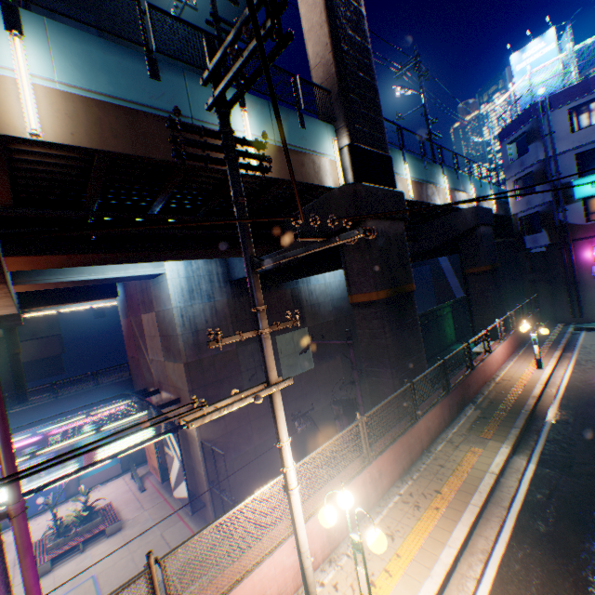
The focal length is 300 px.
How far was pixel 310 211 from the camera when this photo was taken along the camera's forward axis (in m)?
12.5

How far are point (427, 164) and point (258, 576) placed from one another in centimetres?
1955

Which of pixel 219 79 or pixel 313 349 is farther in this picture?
pixel 313 349

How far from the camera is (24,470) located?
3066 mm

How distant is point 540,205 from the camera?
21.8m

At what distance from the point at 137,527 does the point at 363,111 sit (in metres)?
24.5

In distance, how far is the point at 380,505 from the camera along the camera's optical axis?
7395 mm

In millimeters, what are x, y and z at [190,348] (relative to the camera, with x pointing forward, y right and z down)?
(15977, -5767, 2721)

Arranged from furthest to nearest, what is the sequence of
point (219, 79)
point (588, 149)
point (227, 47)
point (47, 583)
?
point (588, 149)
point (47, 583)
point (219, 79)
point (227, 47)

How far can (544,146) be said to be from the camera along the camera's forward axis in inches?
811

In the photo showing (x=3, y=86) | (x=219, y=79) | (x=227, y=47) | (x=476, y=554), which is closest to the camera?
(x=227, y=47)

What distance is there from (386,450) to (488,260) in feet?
60.2

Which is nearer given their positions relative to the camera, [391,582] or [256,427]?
[391,582]

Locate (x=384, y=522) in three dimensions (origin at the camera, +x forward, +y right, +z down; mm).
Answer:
(6875, 2009, 5210)

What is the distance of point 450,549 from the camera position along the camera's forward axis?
19.5ft

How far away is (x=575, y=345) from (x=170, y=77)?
2289 cm

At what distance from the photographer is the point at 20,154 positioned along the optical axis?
6.43 meters

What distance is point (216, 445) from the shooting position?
16.3 meters

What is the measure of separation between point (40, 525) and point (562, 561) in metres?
26.8

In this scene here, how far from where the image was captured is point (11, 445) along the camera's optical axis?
509cm

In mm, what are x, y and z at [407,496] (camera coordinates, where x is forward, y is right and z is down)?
(7543, 2793, 5056)

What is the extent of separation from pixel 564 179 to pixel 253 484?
1121 inches

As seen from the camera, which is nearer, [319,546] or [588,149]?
[319,546]
